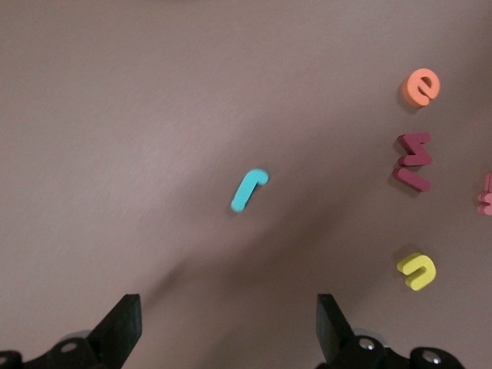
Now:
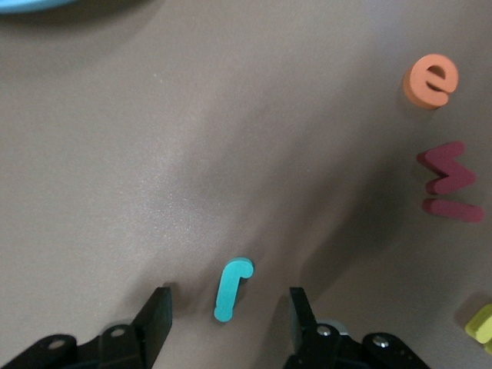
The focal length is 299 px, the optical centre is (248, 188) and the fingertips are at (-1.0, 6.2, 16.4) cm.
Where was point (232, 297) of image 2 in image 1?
[247, 195]
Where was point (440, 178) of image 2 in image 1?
[409, 155]
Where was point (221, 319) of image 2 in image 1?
[236, 208]
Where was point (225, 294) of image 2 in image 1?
[243, 192]
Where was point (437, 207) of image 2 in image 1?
[403, 174]
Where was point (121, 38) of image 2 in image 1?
out of view
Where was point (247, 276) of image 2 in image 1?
[263, 182]
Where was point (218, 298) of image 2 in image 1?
[237, 193]
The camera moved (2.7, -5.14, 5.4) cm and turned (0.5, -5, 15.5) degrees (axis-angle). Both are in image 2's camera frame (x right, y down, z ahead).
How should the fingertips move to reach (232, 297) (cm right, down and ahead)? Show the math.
In image 1: (247, 195)
Lens distortion: small
Corrected for the turn = (247, 195) rotated by (-0.5, 5, -15.5) degrees = (275, 194)
Disparity in y = 194 - 297 = -103 px
Pixels from centre = 194 - 188 = 6 px
Depth = (focal length * move down - pixels from centre * move ahead) / disparity = (299 * (-5.14) - 6 * 5.4) / (-103) = (-1536.86 - 32.4) / (-103) = -1569.26 / (-103) = 15.2 cm
Right of the camera = (x - centre x) * depth / focal length = (232 - 248) * 15.2 / 299 = -0.8 cm
Down from the camera = (y - centre y) * depth / focal length = (297 - 188) * 15.2 / 299 = 5.5 cm
From the fingertips = (right, down, depth) - fingertips = (-0.8, 5.5, 15.2) - (-1.0, 6.2, 16.4) = (0.2, -0.7, -1.2) cm
Between the fingers? yes
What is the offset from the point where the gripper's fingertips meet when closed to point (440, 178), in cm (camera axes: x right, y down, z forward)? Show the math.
In image 1: (409, 155)
Lens distortion: small
Corrected for the turn = (409, 155) rotated by (-0.5, 5, -15.5) degrees = (428, 108)
Disparity in y = 108 - 178 = -70 px
Pixels from centre = 108 - 188 = -80 px
Depth = (focal length * move down - pixels from centre * move ahead) / disparity = (299 * (-5.14) - (-80) * 5.4) / (-70) = (-1536.86 - (-432)) / (-70) = -1104.86 / (-70) = 15.8 cm
Right of the camera = (x - centre x) * depth / focal length = (440 - 248) * 15.8 / 299 = 10.1 cm
Down from the camera = (y - centre y) * depth / focal length = (178 - 188) * 15.8 / 299 = -0.5 cm
From the fingertips = (right, down, depth) - fingertips = (10.1, -0.5, 15.8) - (-1.0, 6.2, 16.4) = (11.1, -6.7, -0.6) cm
Between the fingers? no
